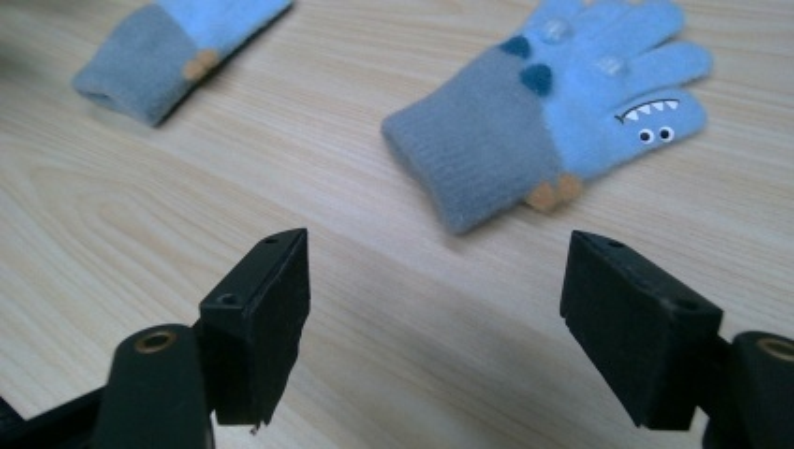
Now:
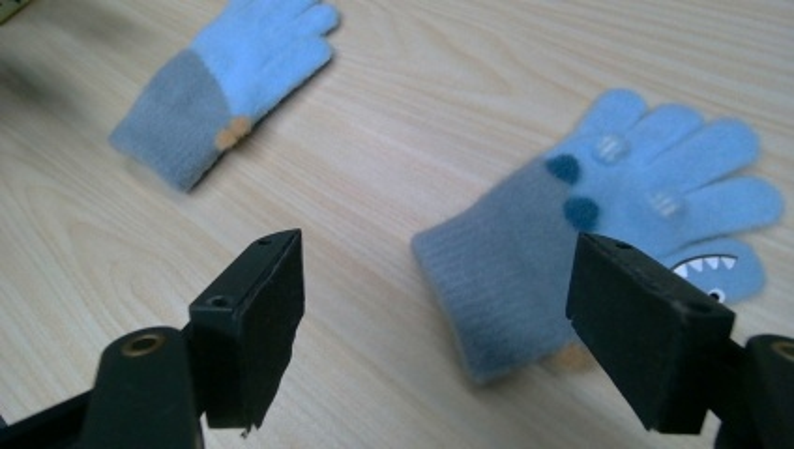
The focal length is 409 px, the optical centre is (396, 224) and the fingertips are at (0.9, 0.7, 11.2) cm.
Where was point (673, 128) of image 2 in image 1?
[609, 10]
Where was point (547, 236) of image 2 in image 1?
[508, 104]
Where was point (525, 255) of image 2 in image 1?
[489, 123]
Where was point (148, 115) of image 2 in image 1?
[113, 57]
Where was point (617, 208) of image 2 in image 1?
[568, 75]
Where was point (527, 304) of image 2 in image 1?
[495, 154]
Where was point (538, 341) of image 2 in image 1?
[511, 183]
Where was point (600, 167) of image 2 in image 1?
[548, 46]
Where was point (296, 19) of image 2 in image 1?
out of view
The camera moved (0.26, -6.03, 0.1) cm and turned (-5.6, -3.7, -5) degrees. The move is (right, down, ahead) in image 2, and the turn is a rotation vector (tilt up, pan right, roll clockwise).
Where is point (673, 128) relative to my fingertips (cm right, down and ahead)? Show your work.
Same point in image 1: (609, 10)
Lens distortion: small
Corrected for the turn = (609, 10) rotated by (5.6, 3.7, 5) degrees = (679, -31)
Parallax in y = -31 - 128 = -159 px
Pixels from centre = -31 - 224 = -255 px
Depth = (focal length × move down - pixels from centre × move ahead) / parallax = (409 × (-6.03) - (-255) × 0.1) / (-159) = (-2466.27 - (-25.5)) / (-159) = -2440.77 / (-159) = 15.4 cm
Right of the camera = (x - centre x) × depth / focal length = (673 - 396) × 15.4 / 409 = 10.4 cm
Down from the camera = (y - centre y) × depth / focal length = (128 - 224) × 15.4 / 409 = -3.6 cm
From the fingertips = (right, down, depth) - fingertips = (10.4, -3.6, 15.4) - (0.9, 0.7, 11.2) = (9.5, -4.3, 4.2) cm
Between the fingers? no
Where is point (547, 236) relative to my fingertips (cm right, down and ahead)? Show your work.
Same point in image 1: (508, 104)
Lens distortion: small
Corrected for the turn = (508, 104) rotated by (5.6, 3.7, 5) degrees = (554, 68)
Parallax in y = 68 - 236 = -168 px
Pixels from centre = 68 - 224 = -156 px
Depth = (focal length × move down - pixels from centre × move ahead) / parallax = (409 × (-6.03) - (-156) × 0.1) / (-168) = (-2466.27 - (-15.6)) / (-168) = -2450.67 / (-168) = 14.6 cm
Right of the camera = (x - centre x) × depth / focal length = (547 - 396) × 14.6 / 409 = 5.4 cm
Down from the camera = (y - centre y) × depth / focal length = (236 - 224) × 14.6 / 409 = 0.4 cm
From the fingertips = (right, down, depth) - fingertips = (5.4, 0.4, 14.6) - (0.9, 0.7, 11.2) = (4.5, -0.3, 3.4) cm
Between the fingers? no
